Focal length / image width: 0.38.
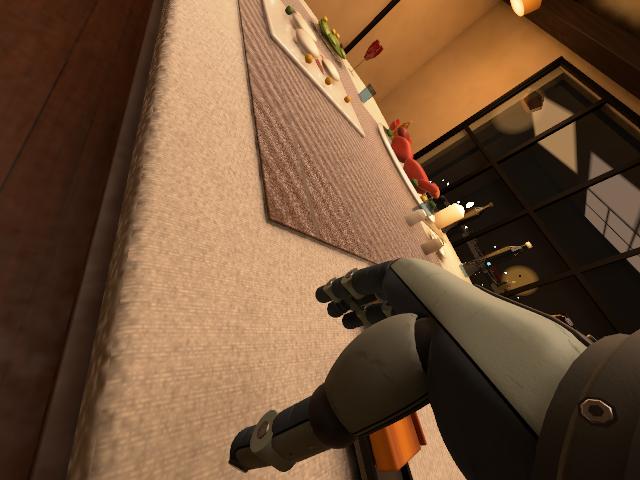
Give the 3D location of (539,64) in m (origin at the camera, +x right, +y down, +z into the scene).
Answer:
(2.713, -2.169, 3.214)

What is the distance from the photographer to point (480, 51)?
12.316 ft

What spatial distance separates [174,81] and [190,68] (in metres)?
0.063

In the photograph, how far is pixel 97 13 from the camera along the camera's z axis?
1355mm

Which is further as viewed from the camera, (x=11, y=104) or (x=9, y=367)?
(x=11, y=104)

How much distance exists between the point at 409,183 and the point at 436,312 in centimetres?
151.9

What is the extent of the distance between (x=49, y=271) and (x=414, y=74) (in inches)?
205.94

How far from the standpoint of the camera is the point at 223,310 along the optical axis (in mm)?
243

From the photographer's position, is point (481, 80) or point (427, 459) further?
point (481, 80)

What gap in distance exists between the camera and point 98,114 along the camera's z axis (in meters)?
1.089

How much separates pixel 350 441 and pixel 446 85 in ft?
16.250

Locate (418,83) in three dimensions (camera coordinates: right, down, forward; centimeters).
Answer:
(162.8, -258.7, 429.8)

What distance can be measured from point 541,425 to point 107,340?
0.760 ft

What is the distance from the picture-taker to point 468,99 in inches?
144.70

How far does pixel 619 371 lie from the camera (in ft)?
0.124

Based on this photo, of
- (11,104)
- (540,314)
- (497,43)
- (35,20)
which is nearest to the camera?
(540,314)

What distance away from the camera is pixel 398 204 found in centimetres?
108.8

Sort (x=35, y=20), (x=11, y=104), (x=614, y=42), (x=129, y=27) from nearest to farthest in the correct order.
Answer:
(x=11, y=104)
(x=35, y=20)
(x=129, y=27)
(x=614, y=42)

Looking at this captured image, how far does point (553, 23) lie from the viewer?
119.09 inches

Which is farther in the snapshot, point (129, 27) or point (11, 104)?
point (129, 27)

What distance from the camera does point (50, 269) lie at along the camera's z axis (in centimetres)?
74.5

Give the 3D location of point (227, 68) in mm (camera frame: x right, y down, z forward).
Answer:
(-172, -319, 484)

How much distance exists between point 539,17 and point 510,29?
0.411m
